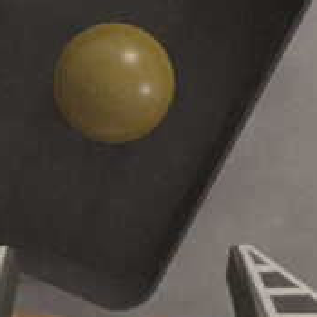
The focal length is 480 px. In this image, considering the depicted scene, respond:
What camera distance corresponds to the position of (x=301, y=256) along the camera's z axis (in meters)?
0.342

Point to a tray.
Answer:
[11,33]

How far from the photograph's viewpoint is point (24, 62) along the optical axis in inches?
11.62

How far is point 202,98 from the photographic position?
30.8 cm

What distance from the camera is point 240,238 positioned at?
33.6 cm

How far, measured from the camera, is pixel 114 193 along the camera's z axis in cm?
32.0

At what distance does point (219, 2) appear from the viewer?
29.4cm

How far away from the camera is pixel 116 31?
245 millimetres

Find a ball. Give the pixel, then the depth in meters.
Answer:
(113, 82), 0.236 meters

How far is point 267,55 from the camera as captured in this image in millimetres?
287
